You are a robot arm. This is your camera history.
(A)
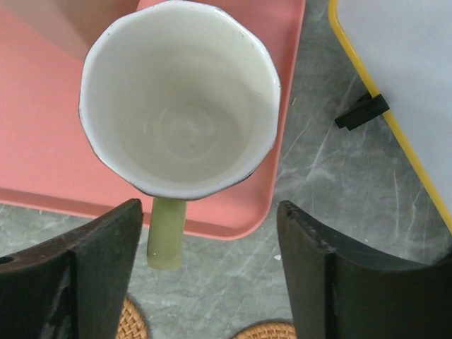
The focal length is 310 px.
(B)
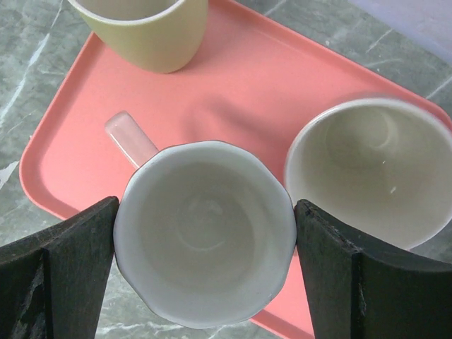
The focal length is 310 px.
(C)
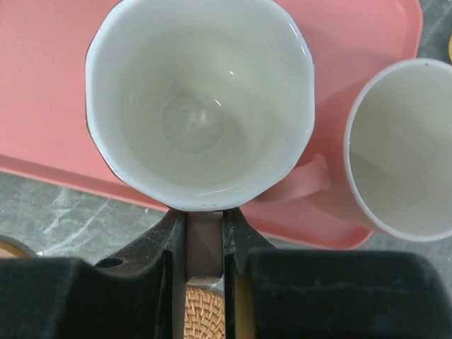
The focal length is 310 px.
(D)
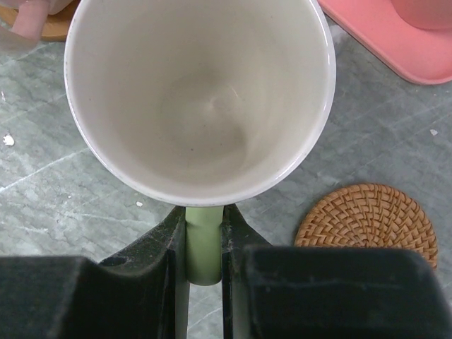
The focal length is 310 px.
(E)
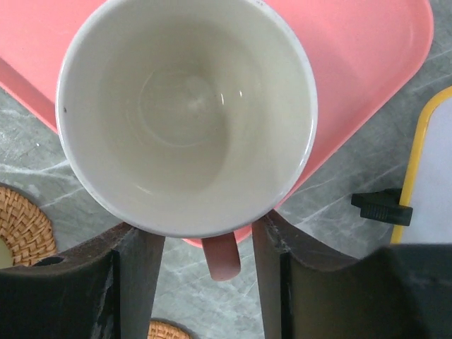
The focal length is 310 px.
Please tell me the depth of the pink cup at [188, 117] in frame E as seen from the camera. The camera sees the pink cup at [188, 117] in frame E at a depth of 0.157 m.
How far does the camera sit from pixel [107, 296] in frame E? Pixel [107, 296] in frame E appears at a camera distance of 0.075 m.
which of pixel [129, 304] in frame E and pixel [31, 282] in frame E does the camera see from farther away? Between pixel [129, 304] in frame E and pixel [31, 282] in frame E, the one lying at greater depth is pixel [129, 304] in frame E.
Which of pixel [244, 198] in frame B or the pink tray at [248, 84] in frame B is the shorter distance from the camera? Of pixel [244, 198] in frame B and the pink tray at [248, 84] in frame B, the one in front from the camera's view is pixel [244, 198] in frame B.
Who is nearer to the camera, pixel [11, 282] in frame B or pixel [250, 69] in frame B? Out of pixel [11, 282] in frame B and pixel [250, 69] in frame B, closest to the camera is pixel [11, 282] in frame B.
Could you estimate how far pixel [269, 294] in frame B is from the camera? Pixel [269, 294] in frame B is at a depth of 0.135 m.
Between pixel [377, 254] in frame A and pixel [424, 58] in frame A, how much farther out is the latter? Subtracting the depth of pixel [377, 254] in frame A from that of pixel [424, 58] in frame A gives 0.116 m.
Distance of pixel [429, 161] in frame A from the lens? The estimated depth of pixel [429, 161] in frame A from the camera is 0.225 m.
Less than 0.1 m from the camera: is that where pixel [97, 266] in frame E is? Yep.
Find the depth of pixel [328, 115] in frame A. Pixel [328, 115] in frame A appears at a camera distance of 0.252 m.
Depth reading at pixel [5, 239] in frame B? The camera sees pixel [5, 239] in frame B at a depth of 0.248 m.
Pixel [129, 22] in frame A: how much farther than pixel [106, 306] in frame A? The extra depth of pixel [129, 22] in frame A over pixel [106, 306] in frame A is 0.022 m.
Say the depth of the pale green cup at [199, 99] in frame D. The distance from the camera to the pale green cup at [199, 99] in frame D is 0.144 m.
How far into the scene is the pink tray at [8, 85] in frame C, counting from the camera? The scene depth at the pink tray at [8, 85] in frame C is 0.194 m.
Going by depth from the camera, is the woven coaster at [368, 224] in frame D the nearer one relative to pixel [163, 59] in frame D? Nope.
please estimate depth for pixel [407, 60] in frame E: From where the picture was taken, pixel [407, 60] in frame E is about 0.210 m away.
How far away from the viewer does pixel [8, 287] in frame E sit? Pixel [8, 287] in frame E is at a depth of 0.044 m.
